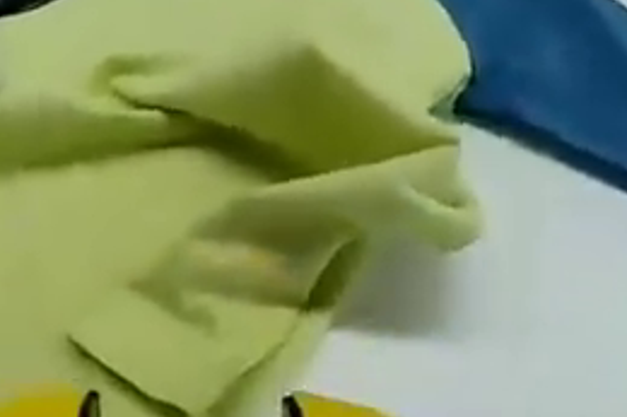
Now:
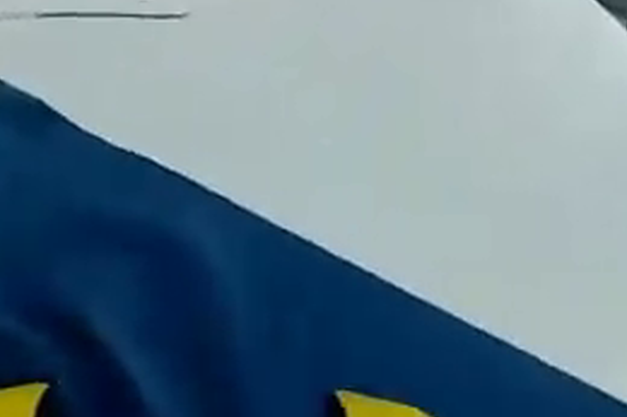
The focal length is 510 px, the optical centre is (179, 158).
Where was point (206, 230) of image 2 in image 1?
[610, 14]
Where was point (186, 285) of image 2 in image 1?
[620, 47]
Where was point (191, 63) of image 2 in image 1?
out of view
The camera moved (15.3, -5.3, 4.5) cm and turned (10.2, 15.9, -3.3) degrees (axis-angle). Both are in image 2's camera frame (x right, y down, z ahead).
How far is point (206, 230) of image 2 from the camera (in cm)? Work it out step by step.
In image 1: (610, 14)
Lens distortion: too large to triangulate
Depth: about 20.1 cm
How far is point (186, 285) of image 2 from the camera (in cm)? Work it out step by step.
In image 1: (620, 47)
Lens distortion: too large to triangulate
Depth: about 18.2 cm
